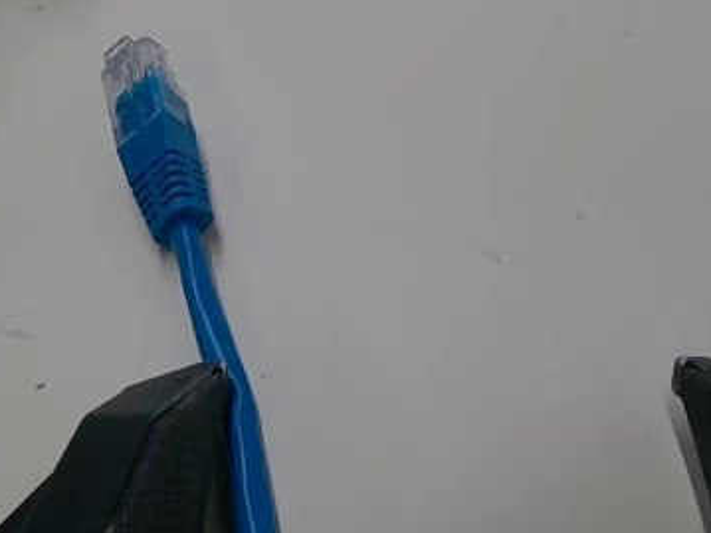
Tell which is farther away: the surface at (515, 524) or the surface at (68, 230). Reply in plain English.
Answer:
The surface at (68, 230) lies farther out.
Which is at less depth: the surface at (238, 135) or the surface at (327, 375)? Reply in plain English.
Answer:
The surface at (327, 375) is closest.
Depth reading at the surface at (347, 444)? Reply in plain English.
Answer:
100 millimeters or so.
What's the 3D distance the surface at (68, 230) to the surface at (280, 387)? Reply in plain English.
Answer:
approx 45 millimeters
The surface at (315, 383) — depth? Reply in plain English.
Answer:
About 106 millimeters.
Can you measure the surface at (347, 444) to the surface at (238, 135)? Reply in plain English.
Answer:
Around 62 millimeters.
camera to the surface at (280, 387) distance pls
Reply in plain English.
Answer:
The surface at (280, 387) sits about 105 millimeters away.
